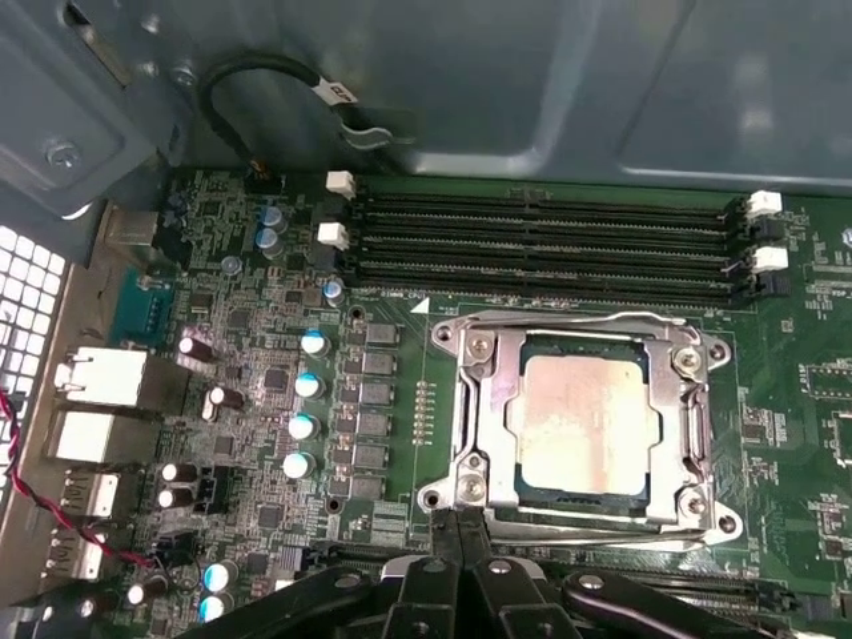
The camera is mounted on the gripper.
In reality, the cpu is 4.7 cm wide.
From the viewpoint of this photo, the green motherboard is 18.4 cm away.
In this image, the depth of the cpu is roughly 16.9 cm.
